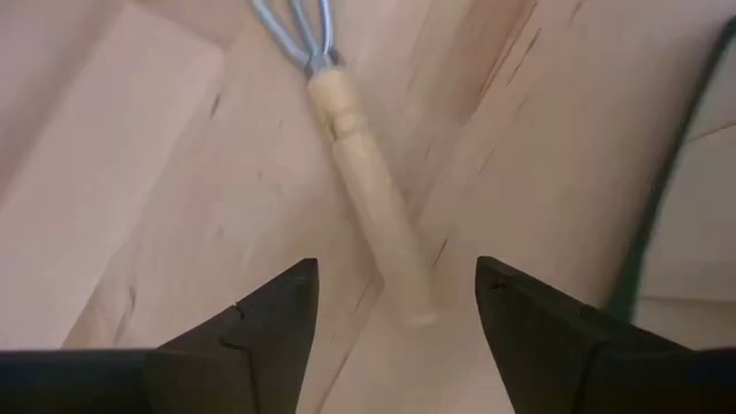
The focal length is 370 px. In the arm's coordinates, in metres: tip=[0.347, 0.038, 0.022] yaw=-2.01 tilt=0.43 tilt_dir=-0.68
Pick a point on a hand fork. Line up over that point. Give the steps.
Hand fork: pixel (367, 197)
Spot straight below the gripper: (390, 266)
Offset right in the image ≈ -0.008 m
Offset up in the image ≈ 0.024 m
Image right, in the arm's axes = (cos(yaw), sin(yaw)) = (cos(-2.01), sin(-2.01)) = (-0.425, -0.905)
Image up, in the arm's axes = (-sin(yaw), cos(yaw)) = (0.905, -0.425)
Move = offset right × image right + offset up × image up = -0.008 × (-0.425, -0.905) + 0.024 × (0.905, -0.425) = (0.025, -0.003) m
New position = tip + move = (0.347, 0.038) + (0.025, -0.003) = (0.372, 0.035) m
Distance to move = √(0.025² + (-0.003)²) = 0.025 m
Lined up before moving (within 0.02 m)? 0.025 ≥ 0.02, so no
